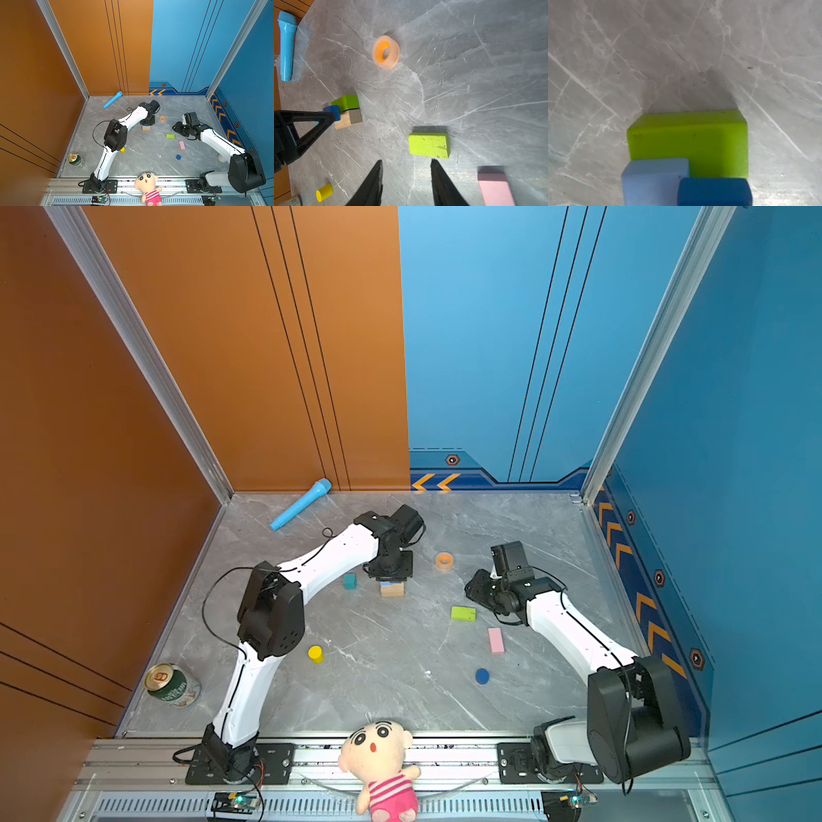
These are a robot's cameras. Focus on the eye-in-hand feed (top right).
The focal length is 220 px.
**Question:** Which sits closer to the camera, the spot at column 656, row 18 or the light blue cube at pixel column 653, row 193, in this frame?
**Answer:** the light blue cube at pixel column 653, row 193

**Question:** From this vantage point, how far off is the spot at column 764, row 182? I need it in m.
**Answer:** about 0.144m

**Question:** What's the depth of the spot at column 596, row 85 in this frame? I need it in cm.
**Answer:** about 14.3cm

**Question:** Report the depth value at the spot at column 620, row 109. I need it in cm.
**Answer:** about 14.5cm

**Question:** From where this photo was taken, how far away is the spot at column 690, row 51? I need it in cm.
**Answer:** about 13.4cm

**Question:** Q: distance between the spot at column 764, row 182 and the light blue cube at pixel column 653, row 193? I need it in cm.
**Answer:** about 8.1cm

